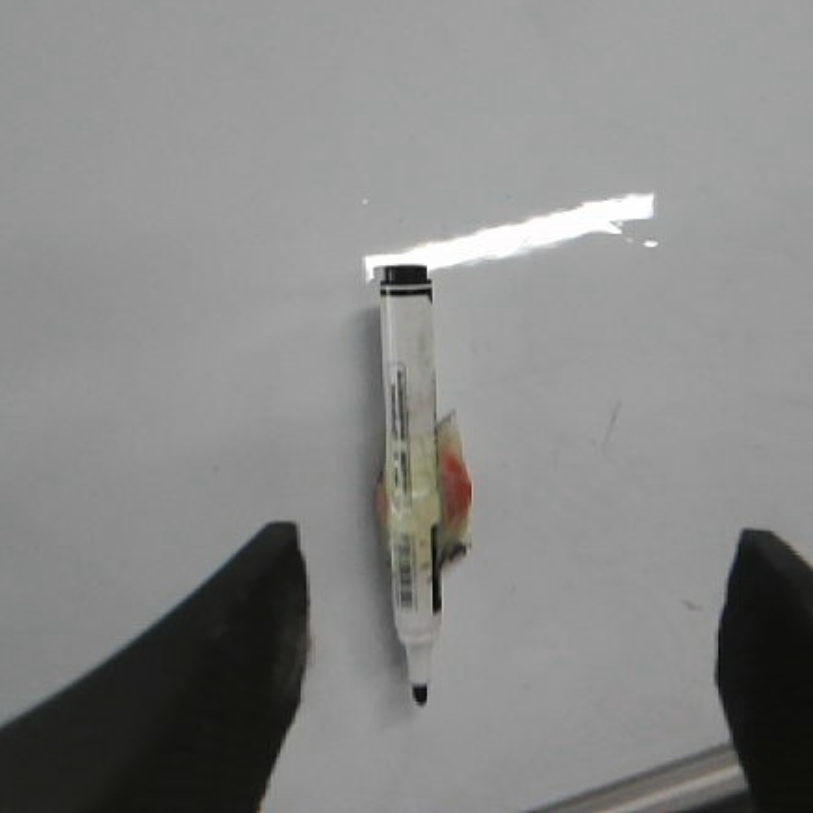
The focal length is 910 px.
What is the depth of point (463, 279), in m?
0.292
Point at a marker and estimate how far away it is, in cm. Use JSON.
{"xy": [403, 292], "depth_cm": 26.3}
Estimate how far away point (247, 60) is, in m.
0.272
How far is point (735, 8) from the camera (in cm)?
30.5
